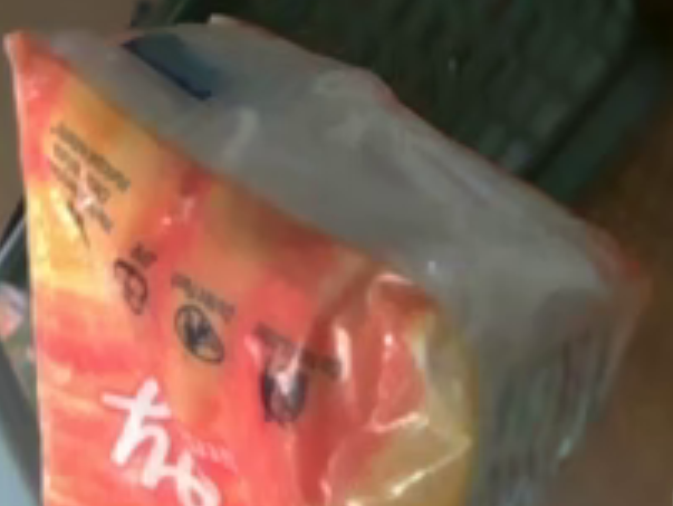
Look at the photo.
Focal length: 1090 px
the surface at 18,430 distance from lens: 47cm
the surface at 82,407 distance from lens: 11cm
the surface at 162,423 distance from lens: 10cm
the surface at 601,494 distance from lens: 51cm
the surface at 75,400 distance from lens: 11cm
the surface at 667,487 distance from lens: 48cm
